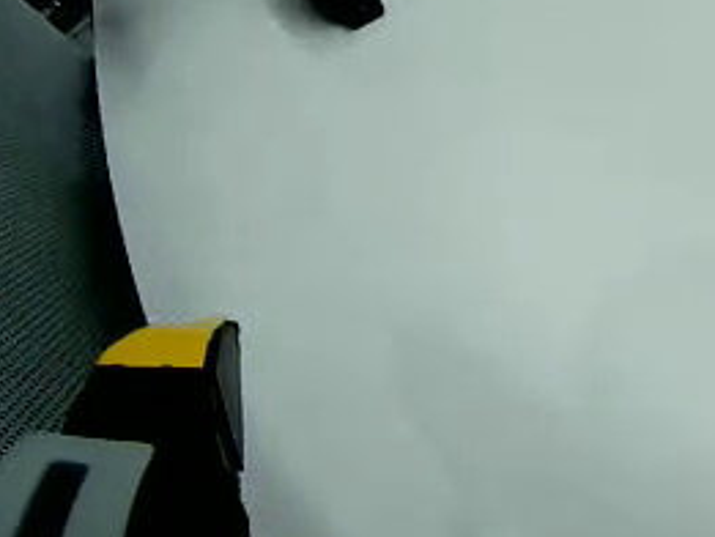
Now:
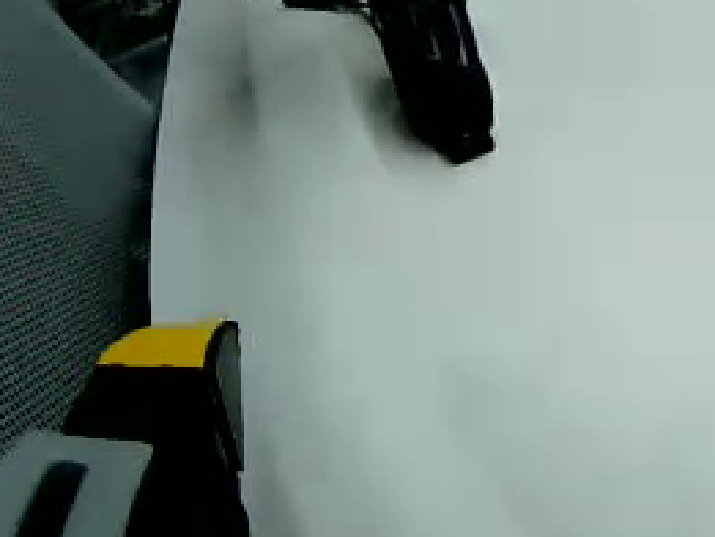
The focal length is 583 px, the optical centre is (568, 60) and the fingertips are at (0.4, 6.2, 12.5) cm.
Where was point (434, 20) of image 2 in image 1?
out of view
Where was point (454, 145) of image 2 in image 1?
[352, 16]
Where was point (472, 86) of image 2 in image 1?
out of view
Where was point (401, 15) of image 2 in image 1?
out of view
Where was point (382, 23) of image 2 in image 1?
out of view
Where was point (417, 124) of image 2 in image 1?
[319, 4]
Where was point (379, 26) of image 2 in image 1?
out of view
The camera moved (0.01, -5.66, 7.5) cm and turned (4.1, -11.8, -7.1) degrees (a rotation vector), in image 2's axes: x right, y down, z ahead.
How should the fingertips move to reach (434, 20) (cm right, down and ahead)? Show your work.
Same point in image 1: out of view, so can't triangulate
Estimated depth ≈ 27.4 cm
Right of the camera ≈ -6.5 cm
Down from the camera ≈ -1.9 cm
Offset = (right, down, depth) − fingertips = (-6.5, -1.9, 27.4) − (0.4, 6.2, 12.5) = (-6.9, -8.1, 14.9) cm
If I closed now, would that point be between the fingertips? no
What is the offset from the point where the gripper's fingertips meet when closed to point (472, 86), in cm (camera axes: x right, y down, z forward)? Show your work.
Same point in image 1: out of view, so can't triangulate
Estimated depth ≈ 28.7 cm
Right of the camera = (x − centre x) × depth ÷ focal length = (472 − 568) × 28.7 ÷ 583 = -4.7 cm
Down from the camera = (y − centre y) × depth ÷ focal length = (86 − 60) × 28.7 ÷ 583 = 1.3 cm
Offset = (right, down, depth) − fingertips = (-4.7, 1.3, 28.7) − (0.4, 6.2, 12.5) = (-5.1, -4.9, 16.2) cm
If I closed now, would that point be between the fingertips? no
